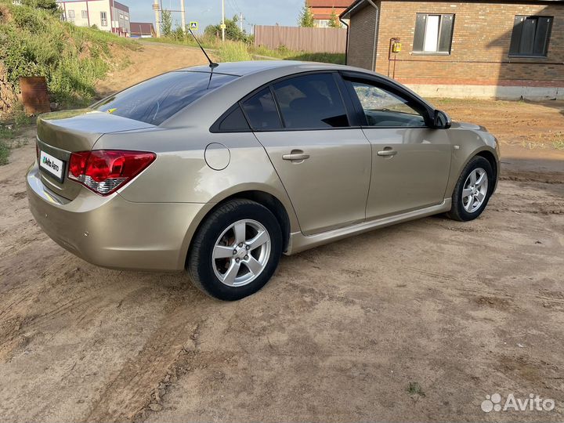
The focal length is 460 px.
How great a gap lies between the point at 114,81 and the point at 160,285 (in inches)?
692

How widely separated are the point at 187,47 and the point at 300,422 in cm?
2900

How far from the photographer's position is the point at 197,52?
985 inches

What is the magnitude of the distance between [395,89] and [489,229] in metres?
1.82

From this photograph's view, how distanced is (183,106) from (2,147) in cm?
640

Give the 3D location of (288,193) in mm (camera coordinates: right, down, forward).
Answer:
(47, -130, 3281)

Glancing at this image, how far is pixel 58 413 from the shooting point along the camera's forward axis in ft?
7.36

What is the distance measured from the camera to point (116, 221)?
8.74ft

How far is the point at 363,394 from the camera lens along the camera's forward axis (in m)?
2.38

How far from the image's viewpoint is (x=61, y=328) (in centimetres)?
296

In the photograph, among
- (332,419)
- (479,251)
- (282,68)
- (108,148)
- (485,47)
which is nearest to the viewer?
(332,419)

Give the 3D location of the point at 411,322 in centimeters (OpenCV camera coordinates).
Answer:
(85, 72, 304)

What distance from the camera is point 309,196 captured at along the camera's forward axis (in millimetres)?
3418

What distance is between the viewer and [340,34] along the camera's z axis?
34.3 meters

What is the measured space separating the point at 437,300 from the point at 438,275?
45cm

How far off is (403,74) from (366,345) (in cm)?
1731

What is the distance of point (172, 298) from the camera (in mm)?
3342

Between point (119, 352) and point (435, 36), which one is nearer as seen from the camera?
point (119, 352)

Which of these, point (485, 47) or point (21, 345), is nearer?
point (21, 345)

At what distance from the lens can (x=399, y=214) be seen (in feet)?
13.8

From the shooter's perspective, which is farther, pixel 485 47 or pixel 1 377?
pixel 485 47

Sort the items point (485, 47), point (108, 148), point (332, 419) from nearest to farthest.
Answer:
point (332, 419) → point (108, 148) → point (485, 47)

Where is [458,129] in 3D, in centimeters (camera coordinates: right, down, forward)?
(172, -80, 453)
